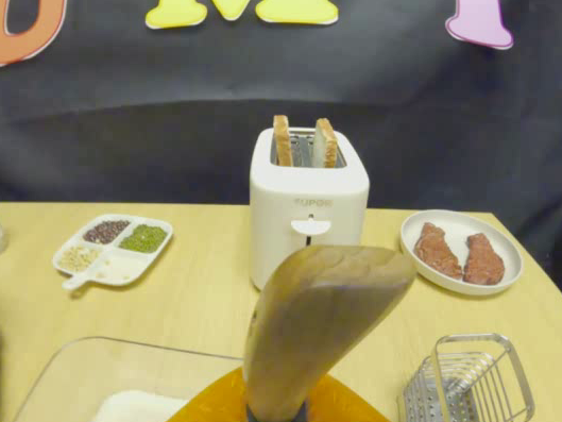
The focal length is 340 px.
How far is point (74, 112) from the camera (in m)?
0.58
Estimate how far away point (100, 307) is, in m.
0.38
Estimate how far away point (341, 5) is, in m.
0.49
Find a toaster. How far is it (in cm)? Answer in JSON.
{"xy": [310, 200], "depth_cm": 31.9}
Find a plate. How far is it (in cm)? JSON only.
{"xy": [457, 223], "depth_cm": 51.2}
